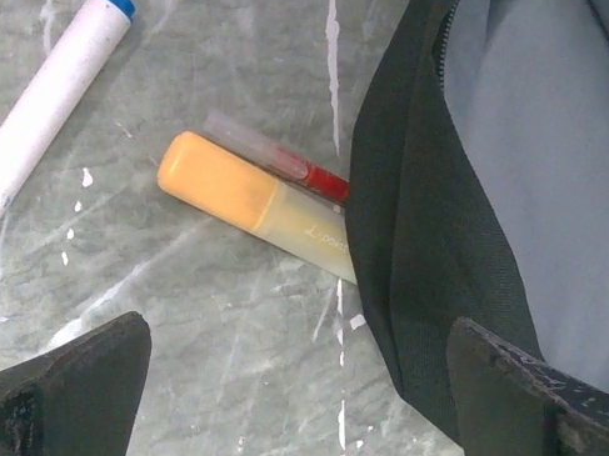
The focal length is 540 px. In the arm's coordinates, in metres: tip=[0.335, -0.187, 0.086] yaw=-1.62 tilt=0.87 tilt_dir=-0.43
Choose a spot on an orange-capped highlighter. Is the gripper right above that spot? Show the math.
Orange-capped highlighter: pixel (204, 175)
Spot straight below the gripper: (226, 284)
Gap right in the image ≈ -0.013 m
Gap up in the image ≈ 0.042 m
Image right, in the arm's axes = (cos(yaw), sin(yaw)) = (cos(-1.62), sin(-1.62)) = (-0.049, -0.999)
Image up, in the arm's axes = (-sin(yaw), cos(yaw)) = (0.999, -0.049)
Move = gap right × image right + gap up × image up = -0.013 × (-0.049, -0.999) + 0.042 × (0.999, -0.049) = (0.043, 0.011) m
Target = tip + move = (0.335, -0.187) + (0.043, 0.011) = (0.378, -0.176) m
Length of the move = √(0.043² + 0.011²) = 0.044 m
Lined up (within 0.02 m)? 0.044 ≥ 0.02, so no
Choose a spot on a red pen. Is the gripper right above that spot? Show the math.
Red pen: pixel (259, 149)
Spot straight below the gripper: (226, 284)
Gap right in the image ≈ 0.011 m
Gap up in the image ≈ 0.054 m
Image right, in the arm's axes = (cos(yaw), sin(yaw)) = (cos(-1.62), sin(-1.62)) = (-0.049, -0.999)
Image up, in the arm's axes = (-sin(yaw), cos(yaw)) = (0.999, -0.049)
Move = gap right × image right + gap up × image up = 0.011 × (-0.049, -0.999) + 0.054 × (0.999, -0.049) = (0.053, -0.014) m
Target = tip + move = (0.335, -0.187) + (0.053, -0.014) = (0.388, -0.201) m
Length of the move = √(0.053² + (-0.014)²) = 0.055 m
Lined up (within 0.02 m)? 0.055 ≥ 0.02, so no
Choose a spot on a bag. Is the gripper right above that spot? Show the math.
Bag: pixel (598, 206)
Spot straight below the gripper: (226, 284)
Gap right in the image ≈ 0.178 m
Gap up in the image ≈ 0.033 m
Image right, in the arm's axes = (cos(yaw), sin(yaw)) = (cos(-1.62), sin(-1.62)) = (-0.049, -0.999)
Image up, in the arm's axes = (-sin(yaw), cos(yaw)) = (0.999, -0.049)
Move = gap right × image right + gap up × image up = 0.178 × (-0.049, -0.999) + 0.033 × (0.999, -0.049) = (0.024, -0.179) m
Target = tip + move = (0.335, -0.187) + (0.024, -0.179) = (0.359, -0.366) m
Length of the move = √(0.024² + (-0.179)²) = 0.181 m
Lined up (within 0.02 m)? 0.181 ≥ 0.02, so no
